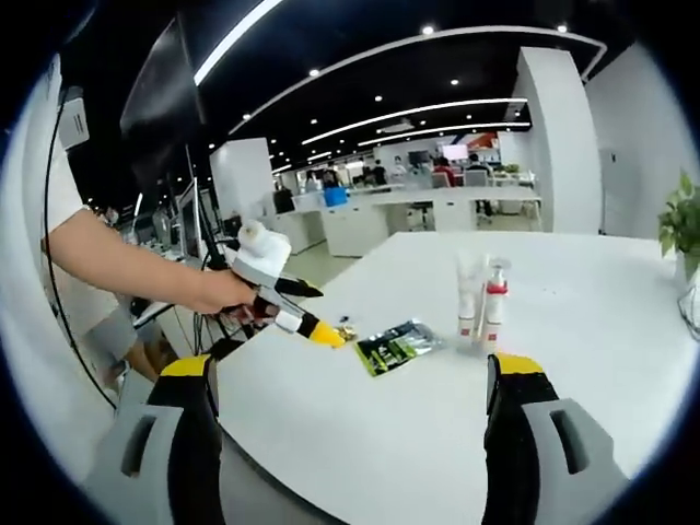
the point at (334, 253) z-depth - 132 in
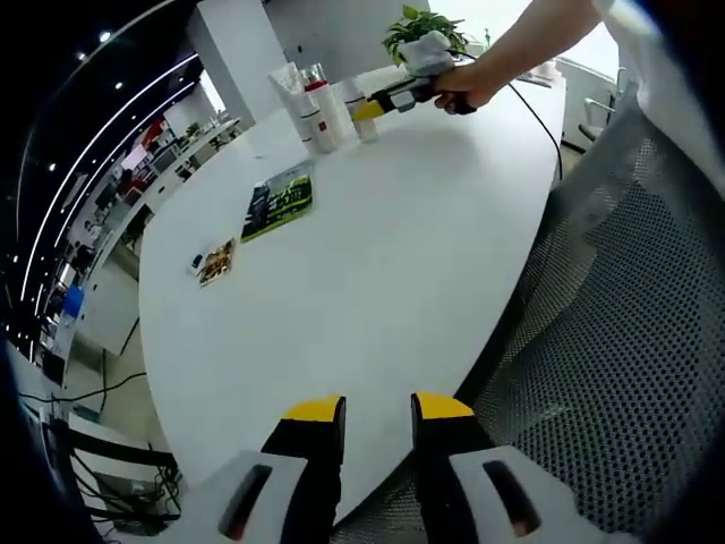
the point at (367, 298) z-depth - 8 in
